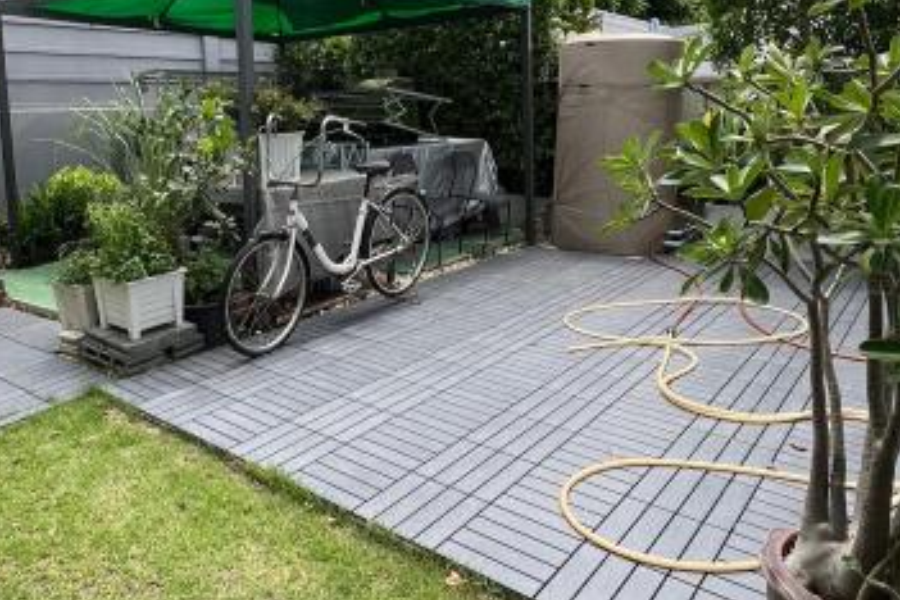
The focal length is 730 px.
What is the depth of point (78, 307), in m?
4.35
